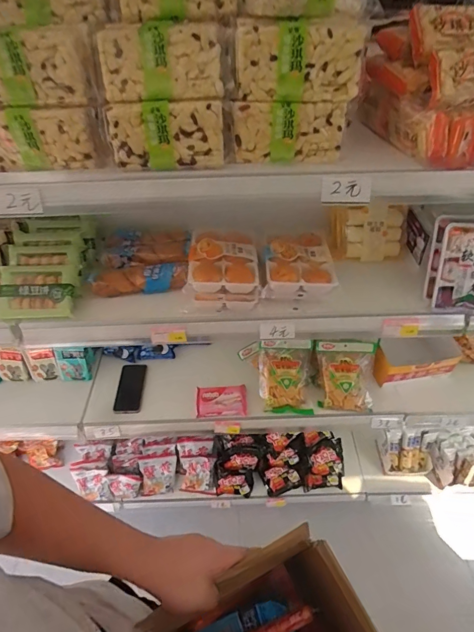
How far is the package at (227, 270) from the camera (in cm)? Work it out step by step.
Edge pixels: (220, 232), (220, 309)
Real size across the line of sight ≈ 15.8 cm
Apparent size = 309 - 232 = 77 px
Focal length ≈ 380 px
Distance = focal length · real size / apparent size = 380 · 15.8 / 77 = 78.0 cm
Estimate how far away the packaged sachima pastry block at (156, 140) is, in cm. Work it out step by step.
Edge pixels: (106, 135), (224, 129)
Real size across the line of sight ≈ 16.1 cm
Apparent size = √((224 - 106)² + (135 - 129)²) = 118 px
Distance = focal length · real size / apparent size = 380 · 16.1 / 118 = 51.8 cm
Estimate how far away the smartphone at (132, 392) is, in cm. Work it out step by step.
Edge pixels: (134, 364), (126, 413)
Real size across the line of sight ≈ 14.5 cm
Apparent size = √((134 - 126)² + (413 - 364)²) = 50 px
Distance = focal length · real size / apparent size = 380 · 14.5 / 50 = 110.2 cm
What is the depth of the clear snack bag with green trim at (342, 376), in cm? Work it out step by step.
Edge pixels: (345, 341), (345, 411)
Real size across the line of sight ≈ 19.3 cm
Apparent size = 411 - 341 = 70 px
Distance = focal length · real size / apparent size = 380 · 19.3 / 70 = 104.8 cm
